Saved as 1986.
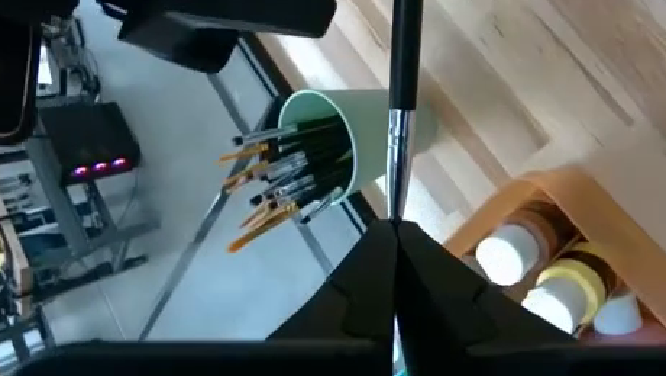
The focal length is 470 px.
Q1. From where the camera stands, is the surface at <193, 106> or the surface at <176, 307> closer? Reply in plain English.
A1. Closer: the surface at <193, 106>

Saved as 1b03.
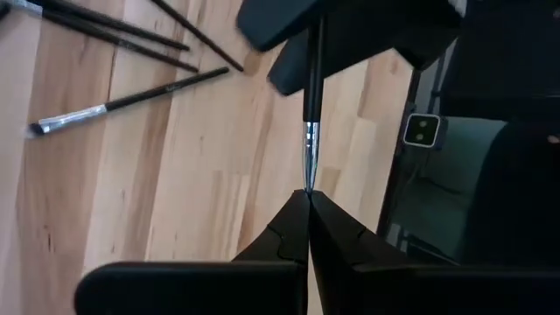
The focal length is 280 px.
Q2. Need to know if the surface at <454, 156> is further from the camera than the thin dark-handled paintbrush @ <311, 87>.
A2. yep

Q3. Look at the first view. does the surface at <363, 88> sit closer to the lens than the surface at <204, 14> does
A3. nope

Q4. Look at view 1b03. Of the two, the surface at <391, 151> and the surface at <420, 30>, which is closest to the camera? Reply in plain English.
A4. The surface at <420, 30> is nearer the lens.

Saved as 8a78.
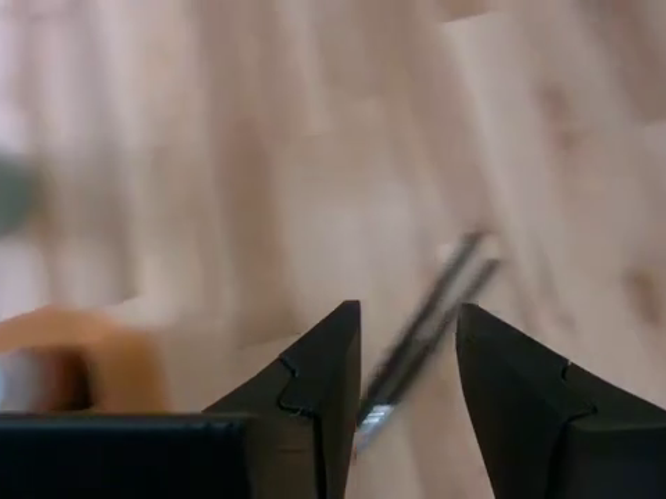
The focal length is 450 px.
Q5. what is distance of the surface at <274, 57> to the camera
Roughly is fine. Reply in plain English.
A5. Estimated at 1 foot.

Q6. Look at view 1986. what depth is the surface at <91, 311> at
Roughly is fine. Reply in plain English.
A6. Somewhere near 12 feet.

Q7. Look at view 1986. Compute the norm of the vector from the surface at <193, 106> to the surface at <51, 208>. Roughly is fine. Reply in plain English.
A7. It comes to 4 feet.

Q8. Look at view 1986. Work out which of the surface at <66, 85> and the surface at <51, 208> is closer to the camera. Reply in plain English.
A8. Closer: the surface at <51, 208>

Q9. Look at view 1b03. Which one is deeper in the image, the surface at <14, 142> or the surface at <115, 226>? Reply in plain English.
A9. The farther one is the surface at <115, 226>.

